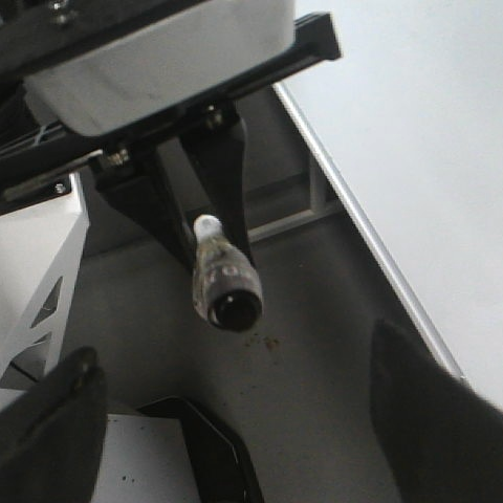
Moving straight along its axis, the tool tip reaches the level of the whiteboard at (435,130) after 14.5 inches.
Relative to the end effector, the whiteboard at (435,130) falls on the right.
